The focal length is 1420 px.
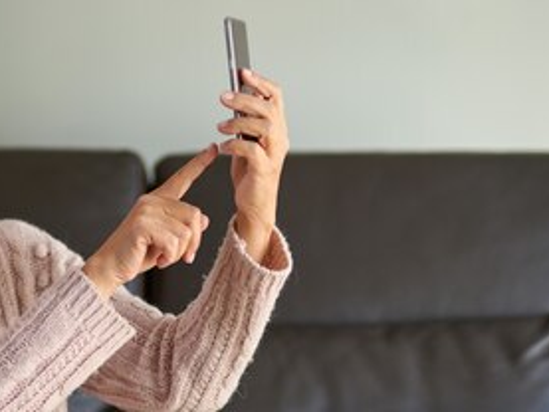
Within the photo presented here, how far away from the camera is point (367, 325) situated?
6.77 ft

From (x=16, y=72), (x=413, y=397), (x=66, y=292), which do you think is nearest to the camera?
(x=66, y=292)

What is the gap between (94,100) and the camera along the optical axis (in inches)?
97.6

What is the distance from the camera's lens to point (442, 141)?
2.50 meters

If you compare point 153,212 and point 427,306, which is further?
point 427,306

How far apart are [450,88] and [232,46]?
1322mm

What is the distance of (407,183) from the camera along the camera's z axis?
2163 mm

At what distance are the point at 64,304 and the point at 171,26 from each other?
1.35 meters

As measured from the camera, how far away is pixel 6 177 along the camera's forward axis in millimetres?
2092

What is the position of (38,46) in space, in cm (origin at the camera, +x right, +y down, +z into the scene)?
(-41, -28, 247)

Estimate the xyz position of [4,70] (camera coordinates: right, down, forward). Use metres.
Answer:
(-0.47, -0.24, 2.47)

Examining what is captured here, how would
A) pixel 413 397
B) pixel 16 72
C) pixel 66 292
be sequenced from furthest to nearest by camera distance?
pixel 16 72
pixel 413 397
pixel 66 292

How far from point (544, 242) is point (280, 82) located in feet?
1.93

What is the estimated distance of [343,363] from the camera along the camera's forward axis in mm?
1986

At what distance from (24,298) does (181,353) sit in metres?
0.22

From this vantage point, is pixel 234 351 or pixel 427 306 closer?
pixel 234 351

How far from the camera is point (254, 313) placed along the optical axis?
130 centimetres

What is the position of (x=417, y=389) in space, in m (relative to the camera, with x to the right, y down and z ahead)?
(0.19, 0.25, 1.95)

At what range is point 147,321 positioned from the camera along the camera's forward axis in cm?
143

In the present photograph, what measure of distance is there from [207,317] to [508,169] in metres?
0.95

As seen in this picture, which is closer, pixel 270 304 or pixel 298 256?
pixel 270 304

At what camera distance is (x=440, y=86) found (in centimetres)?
248

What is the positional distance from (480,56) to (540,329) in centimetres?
64
